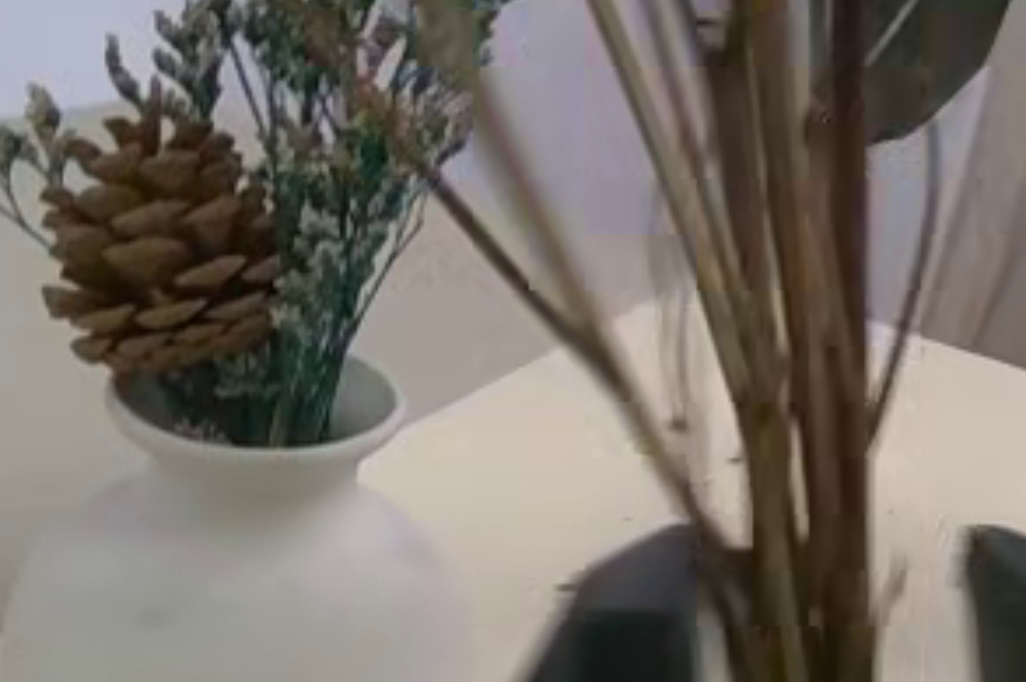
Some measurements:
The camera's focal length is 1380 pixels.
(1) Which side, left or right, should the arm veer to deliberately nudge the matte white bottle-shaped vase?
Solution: left
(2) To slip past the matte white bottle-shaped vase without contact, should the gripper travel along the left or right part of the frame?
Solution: right
